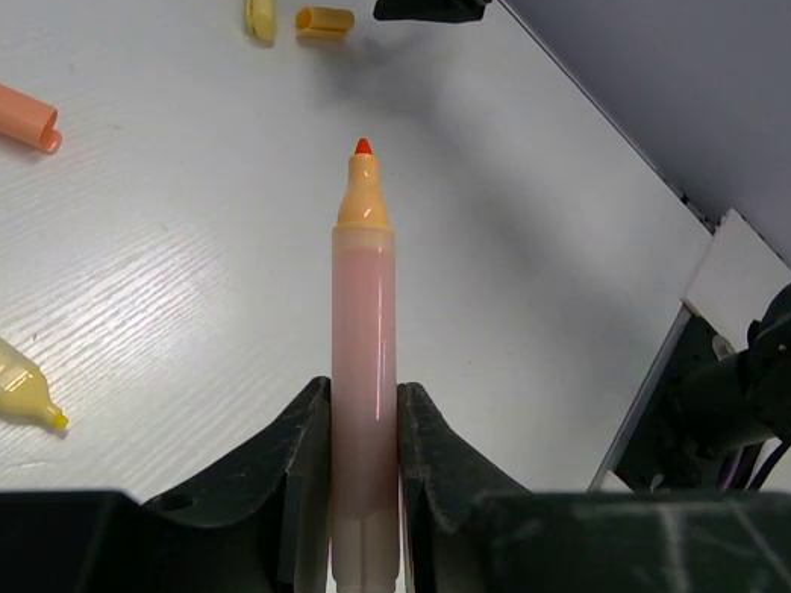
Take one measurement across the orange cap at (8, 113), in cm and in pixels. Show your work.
Physical size ≈ 2.1 cm
Edge pixels: (1, 132), (18, 93)
Size in pixels = √((18 − 1)² + (132 − 93)²) = 43 px
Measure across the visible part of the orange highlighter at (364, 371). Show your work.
Physical size ≈ 1.3 cm
Edge pixels: (332, 371), (394, 371)
Size in pixels = 394 − 332 = 62 px
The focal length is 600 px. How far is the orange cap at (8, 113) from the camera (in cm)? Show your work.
Distance from the camera = focal length × physical size / size in pixels = 600 × 2.1 / 43 = 29.3 cm
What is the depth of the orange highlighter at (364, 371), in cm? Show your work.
Distance from the camera = focal length × physical size / size in pixels = 600 × 1.3 / 62 = 12.6 cm
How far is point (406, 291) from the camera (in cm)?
37.6
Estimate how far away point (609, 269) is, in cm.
49.0
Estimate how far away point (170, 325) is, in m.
0.295
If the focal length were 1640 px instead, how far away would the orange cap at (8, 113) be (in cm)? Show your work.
Distance from the camera = focal length × physical size / size in pixels = 1640 × 2.1 / 43 = 80.1 cm
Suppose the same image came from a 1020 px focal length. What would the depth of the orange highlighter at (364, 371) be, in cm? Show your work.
Distance from the camera = focal length × physical size / size in pixels = 1020 × 1.3 / 62 = 21.4 cm
